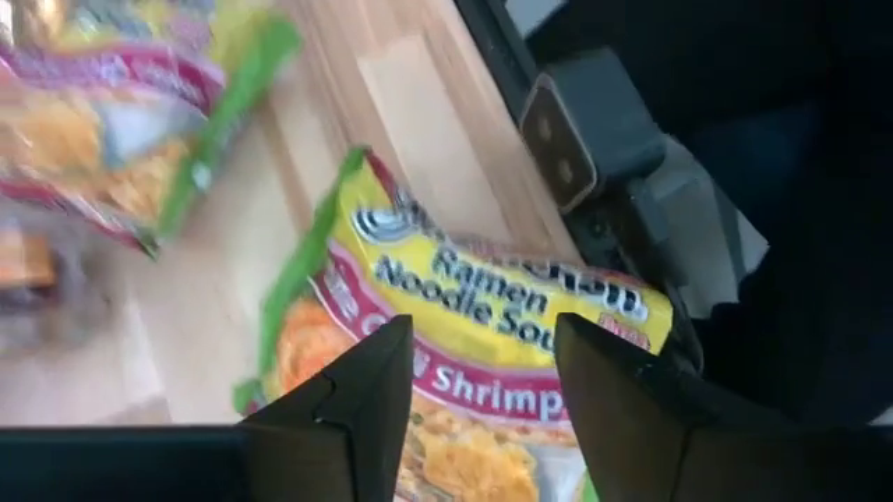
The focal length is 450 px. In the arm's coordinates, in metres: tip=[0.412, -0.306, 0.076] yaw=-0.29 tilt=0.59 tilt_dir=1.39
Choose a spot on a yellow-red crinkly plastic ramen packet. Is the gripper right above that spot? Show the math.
Yellow-red crinkly plastic ramen packet: at (475, 335)
Going straight down, the gripper lands at: (489, 341)
Error right in the picture ≈ -0.005 m
Error up in the picture ≈ 0.002 m
Picture right, in the arm's axes = (cos(yaw), sin(yaw)) = (cos(-0.29), sin(-0.29)) = (0.958, -0.286)
Picture up, in the arm's axes = (-sin(yaw), cos(yaw)) = (0.286, 0.958)
Move = error right × picture right + error up × picture up = -0.005 × (0.958, -0.286) + 0.002 × (0.286, 0.958) = (-0.004, 0.003) m
Goal = tip + move = (0.412, -0.306) + (-0.004, 0.003) = (0.408, -0.303) m
Distance to move = √((-0.004)² + 0.003²) = 0.005 m
Lined up (within 0.02 m)? 0.005 < 0.02, so yes
